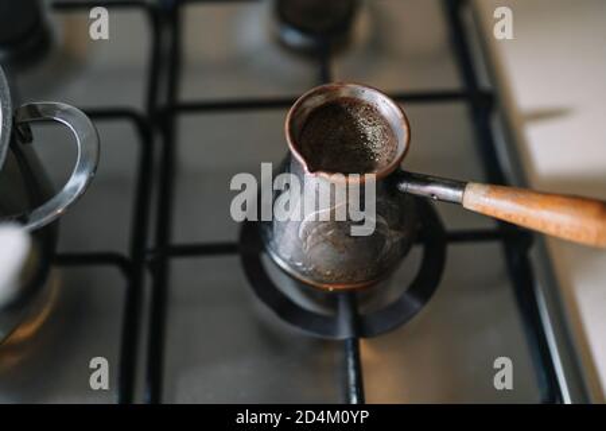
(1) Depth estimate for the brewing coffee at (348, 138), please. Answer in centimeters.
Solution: 60
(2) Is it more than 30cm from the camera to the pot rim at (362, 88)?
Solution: Yep
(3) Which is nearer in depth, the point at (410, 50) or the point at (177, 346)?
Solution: point at (177, 346)
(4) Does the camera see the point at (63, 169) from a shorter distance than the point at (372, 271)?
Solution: Nope
